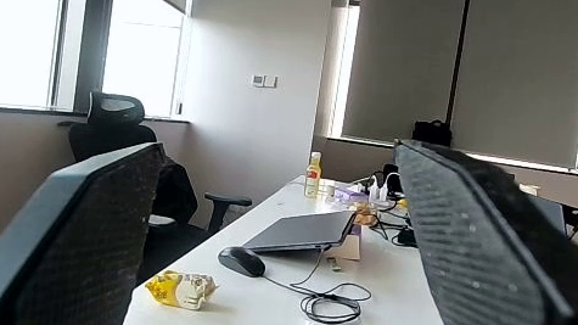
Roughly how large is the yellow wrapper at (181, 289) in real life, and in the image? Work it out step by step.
Actual size ~ 10.2 cm
Endpoints: (145, 285), (211, 294)
Size in the image = sqrt((211 - 145)**2 + (294 - 285)**2) = 67 px
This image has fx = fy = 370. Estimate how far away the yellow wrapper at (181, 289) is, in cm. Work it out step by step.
Distance = focal length * actual size / size in the image = 370 * 10.2 / 67 = 56.3 cm
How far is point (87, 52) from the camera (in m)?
1.73
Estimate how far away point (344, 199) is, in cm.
144.5
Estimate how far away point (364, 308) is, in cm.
65.5
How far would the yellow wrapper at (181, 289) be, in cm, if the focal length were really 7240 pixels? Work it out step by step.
Distance = focal length * actual size / size in the image = 7240 * 10.2 / 67 = 1102.2 cm
